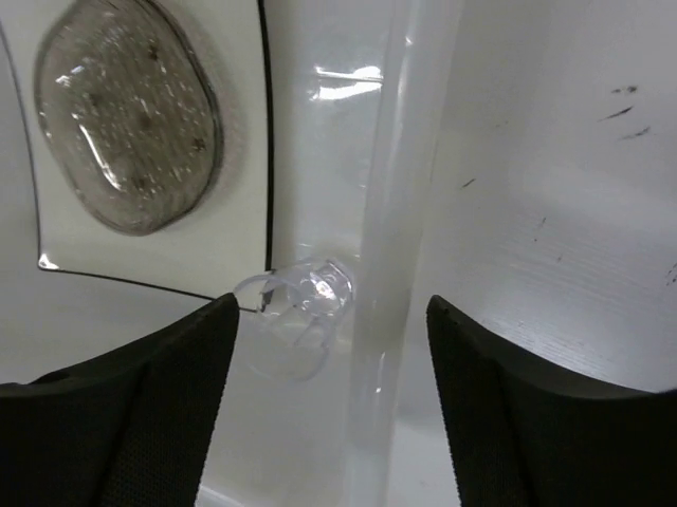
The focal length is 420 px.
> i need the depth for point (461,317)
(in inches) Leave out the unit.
4.5
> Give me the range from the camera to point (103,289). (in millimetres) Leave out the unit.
360
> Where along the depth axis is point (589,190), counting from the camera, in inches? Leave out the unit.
8.5
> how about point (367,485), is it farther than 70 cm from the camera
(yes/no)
No.
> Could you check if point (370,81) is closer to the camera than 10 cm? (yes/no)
No.
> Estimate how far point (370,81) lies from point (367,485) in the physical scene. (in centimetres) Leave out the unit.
29.6
